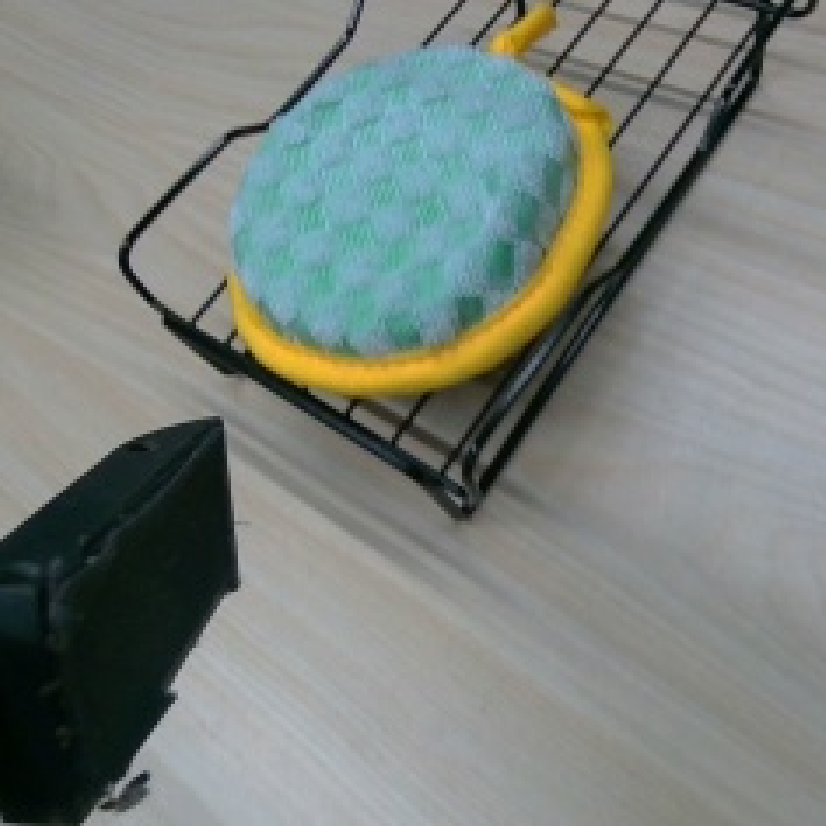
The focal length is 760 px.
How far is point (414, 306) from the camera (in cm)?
19.7
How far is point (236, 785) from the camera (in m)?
0.22
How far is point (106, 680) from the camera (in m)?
0.07
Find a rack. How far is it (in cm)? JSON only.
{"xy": [656, 47], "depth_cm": 30.2}
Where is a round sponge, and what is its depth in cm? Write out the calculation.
Position in the image: (421, 204)
Opposite edges: (232, 220), (600, 220)
Size in the image = 600 - 232 = 368 px
Real size ≈ 10.8 cm
Depth = focal length × real size / size in the image = 760 × 10.8 / 368 = 22.3 cm
